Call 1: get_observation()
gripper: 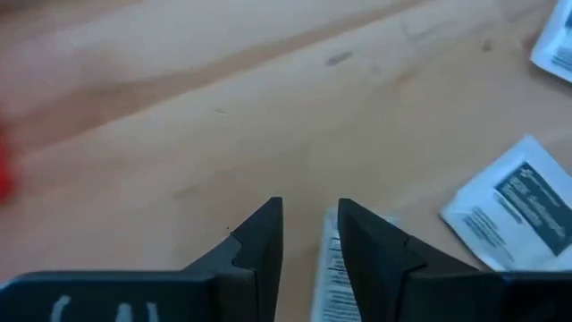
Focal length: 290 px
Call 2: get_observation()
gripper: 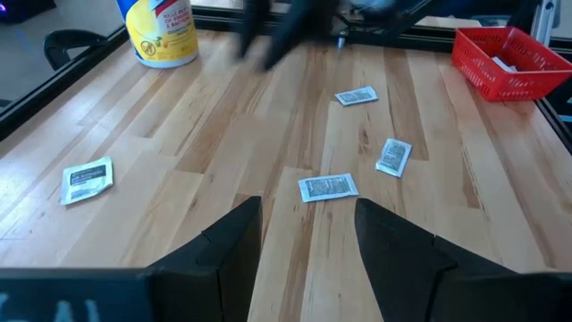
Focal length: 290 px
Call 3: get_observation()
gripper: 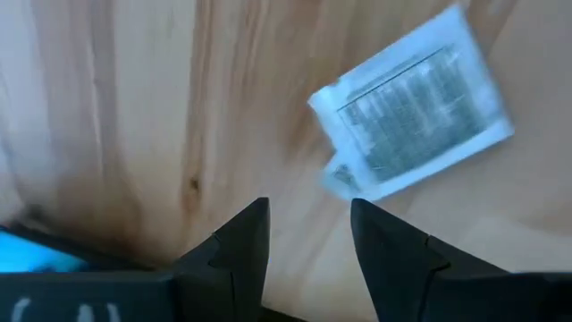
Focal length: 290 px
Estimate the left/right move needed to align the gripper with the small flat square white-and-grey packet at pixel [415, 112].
Right 3.5 cm
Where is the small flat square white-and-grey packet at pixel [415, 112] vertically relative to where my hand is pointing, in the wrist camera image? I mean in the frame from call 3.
Up 3.7 cm
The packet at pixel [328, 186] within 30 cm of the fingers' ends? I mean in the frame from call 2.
Yep
